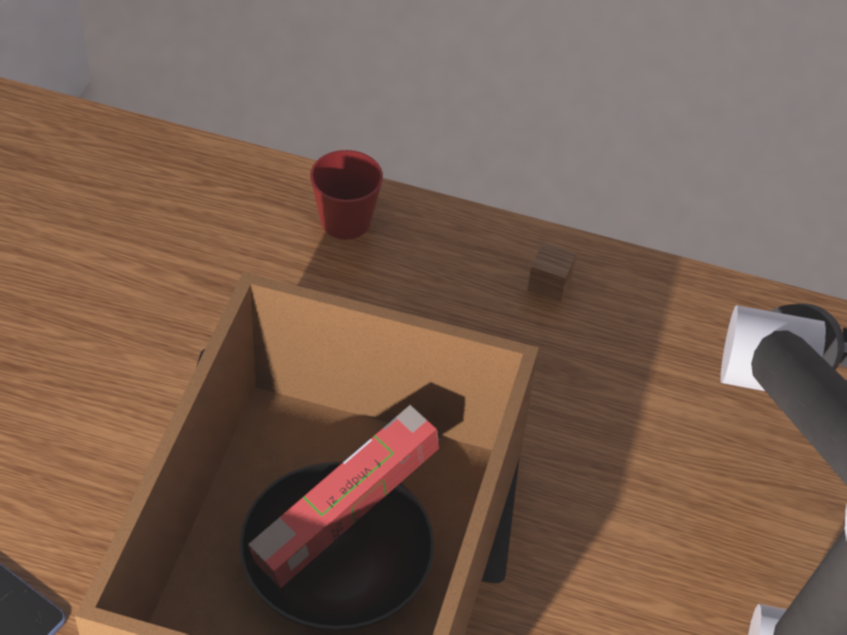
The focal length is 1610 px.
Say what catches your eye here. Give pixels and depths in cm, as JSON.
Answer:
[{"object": "box", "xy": [344, 496], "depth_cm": 151.8}]

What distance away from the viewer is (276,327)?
1.612 meters

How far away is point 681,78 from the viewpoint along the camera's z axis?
3230 millimetres

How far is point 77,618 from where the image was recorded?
1.335 meters

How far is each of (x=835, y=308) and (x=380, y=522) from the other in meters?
0.595

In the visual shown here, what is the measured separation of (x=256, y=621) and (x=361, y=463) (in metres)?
0.179

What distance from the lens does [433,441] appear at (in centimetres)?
156.3

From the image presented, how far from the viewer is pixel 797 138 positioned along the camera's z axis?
10.284ft

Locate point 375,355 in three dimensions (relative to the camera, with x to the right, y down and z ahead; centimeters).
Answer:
(-4.8, 3.7, 160.1)

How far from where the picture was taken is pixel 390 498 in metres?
1.587

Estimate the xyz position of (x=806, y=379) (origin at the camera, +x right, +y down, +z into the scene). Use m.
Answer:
(0.301, 0.049, 1.265)

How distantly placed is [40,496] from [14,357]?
0.598 feet

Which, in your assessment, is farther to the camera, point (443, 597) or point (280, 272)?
point (280, 272)

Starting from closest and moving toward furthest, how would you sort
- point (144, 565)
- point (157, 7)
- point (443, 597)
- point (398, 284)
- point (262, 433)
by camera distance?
point (144, 565) < point (443, 597) < point (262, 433) < point (398, 284) < point (157, 7)

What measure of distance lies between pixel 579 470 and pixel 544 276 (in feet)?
0.789

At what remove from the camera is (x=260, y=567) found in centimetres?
153.9

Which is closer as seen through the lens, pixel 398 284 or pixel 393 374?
pixel 393 374

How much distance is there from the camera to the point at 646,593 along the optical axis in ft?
5.150
